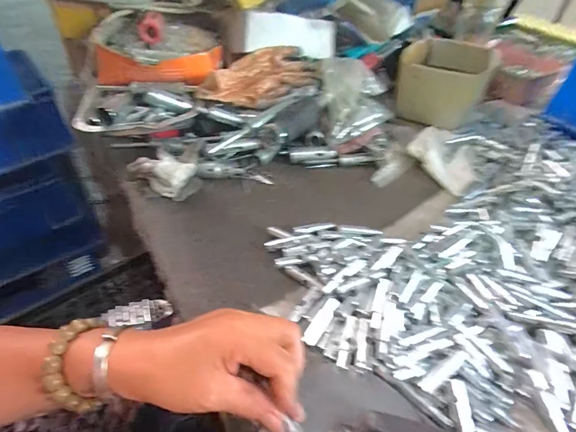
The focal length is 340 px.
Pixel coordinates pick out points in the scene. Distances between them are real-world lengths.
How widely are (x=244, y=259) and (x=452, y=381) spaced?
0.772ft

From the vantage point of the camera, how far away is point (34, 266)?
2.729 feet

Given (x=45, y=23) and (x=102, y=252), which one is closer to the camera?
(x=45, y=23)

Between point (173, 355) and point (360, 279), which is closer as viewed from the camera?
point (173, 355)

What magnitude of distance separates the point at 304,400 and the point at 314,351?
44 millimetres

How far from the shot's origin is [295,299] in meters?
0.357

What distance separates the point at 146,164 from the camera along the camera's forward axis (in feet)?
1.454

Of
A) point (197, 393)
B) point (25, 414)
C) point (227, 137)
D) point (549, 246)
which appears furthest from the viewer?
point (227, 137)

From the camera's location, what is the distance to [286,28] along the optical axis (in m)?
0.578

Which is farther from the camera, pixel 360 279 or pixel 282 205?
pixel 282 205

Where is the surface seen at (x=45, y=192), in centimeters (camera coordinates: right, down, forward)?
(-51.8, -4.9, 73.5)

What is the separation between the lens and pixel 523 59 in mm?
754

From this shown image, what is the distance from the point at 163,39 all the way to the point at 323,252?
0.416 meters

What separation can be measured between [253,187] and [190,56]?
21.4cm

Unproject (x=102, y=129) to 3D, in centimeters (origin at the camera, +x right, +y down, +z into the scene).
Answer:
(-25.6, -12.0, 47.4)

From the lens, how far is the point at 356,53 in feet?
2.094

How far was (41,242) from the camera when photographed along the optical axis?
80.5cm

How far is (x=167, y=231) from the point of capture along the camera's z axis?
414 mm

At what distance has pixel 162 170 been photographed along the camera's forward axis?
0.443 m

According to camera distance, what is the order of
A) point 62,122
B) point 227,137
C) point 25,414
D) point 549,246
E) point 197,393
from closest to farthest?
1. point 197,393
2. point 25,414
3. point 549,246
4. point 227,137
5. point 62,122

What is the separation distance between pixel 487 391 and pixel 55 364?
1.128ft

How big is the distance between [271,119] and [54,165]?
0.513 m

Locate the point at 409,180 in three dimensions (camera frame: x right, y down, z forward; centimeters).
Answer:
(18.3, -5.4, 51.8)
